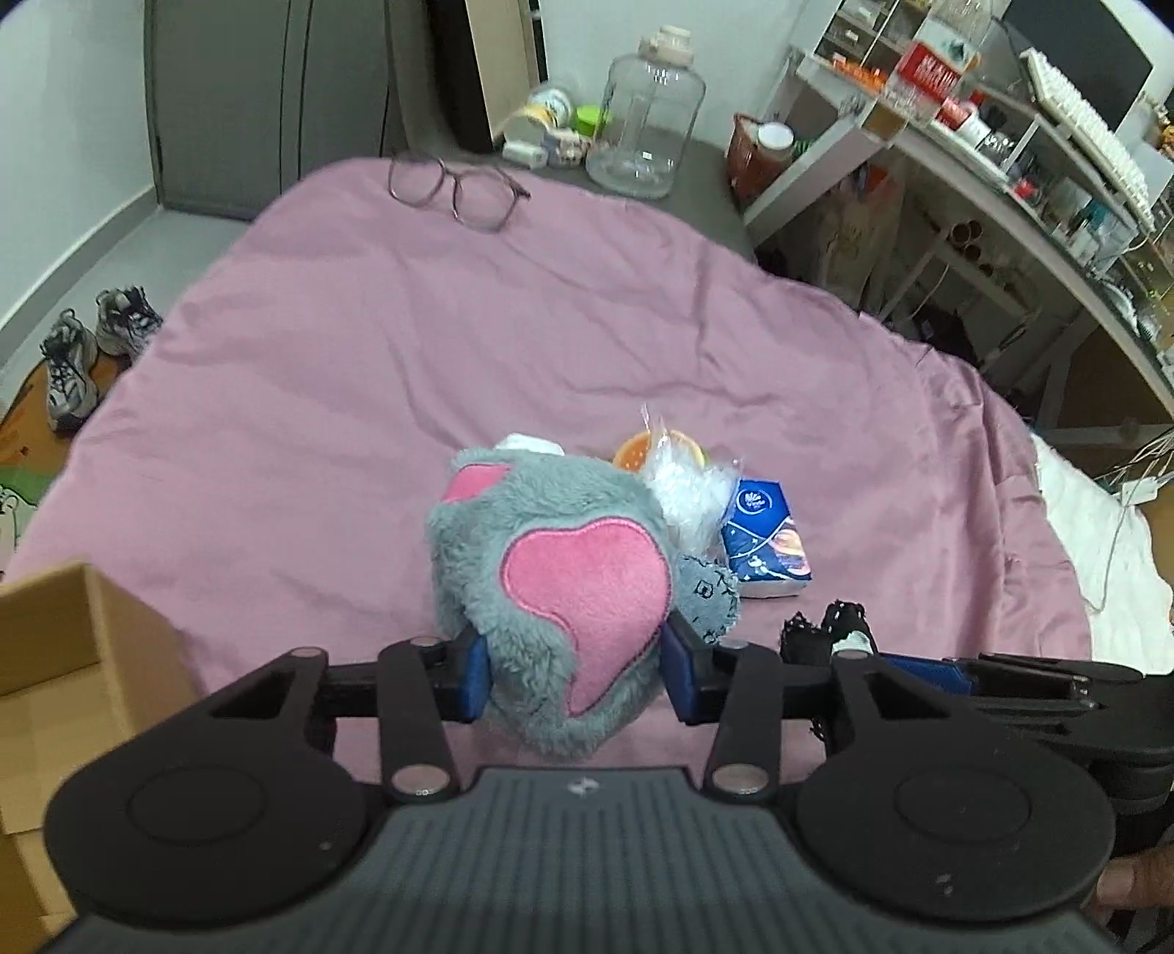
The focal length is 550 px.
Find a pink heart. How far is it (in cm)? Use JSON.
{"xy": [601, 581], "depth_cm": 13.2}
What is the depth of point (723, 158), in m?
0.797
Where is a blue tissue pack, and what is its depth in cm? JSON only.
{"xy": [764, 548], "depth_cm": 29.8}
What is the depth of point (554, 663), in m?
0.125
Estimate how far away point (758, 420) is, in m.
0.391
